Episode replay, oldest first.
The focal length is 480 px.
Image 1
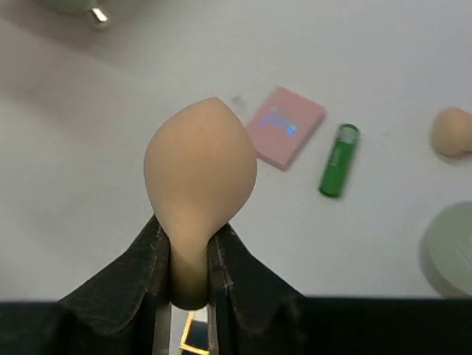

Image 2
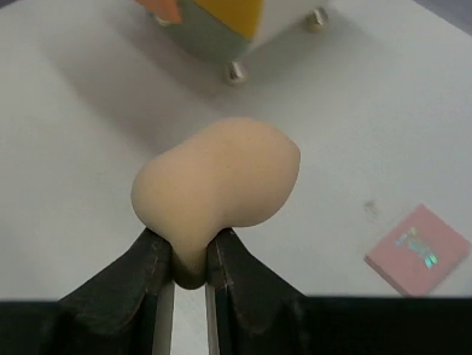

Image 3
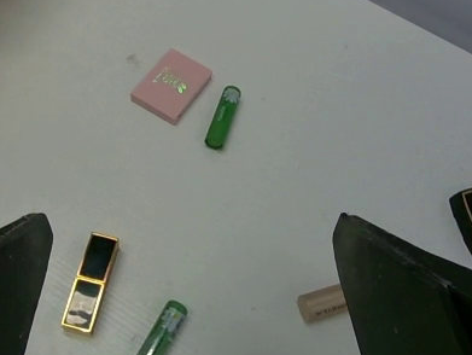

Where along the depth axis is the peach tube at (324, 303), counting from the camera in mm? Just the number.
394

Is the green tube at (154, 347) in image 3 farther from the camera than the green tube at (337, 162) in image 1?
No

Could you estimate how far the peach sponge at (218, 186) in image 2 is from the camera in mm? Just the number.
120

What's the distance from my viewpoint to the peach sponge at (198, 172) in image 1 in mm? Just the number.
120

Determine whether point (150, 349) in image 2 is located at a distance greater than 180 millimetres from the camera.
No

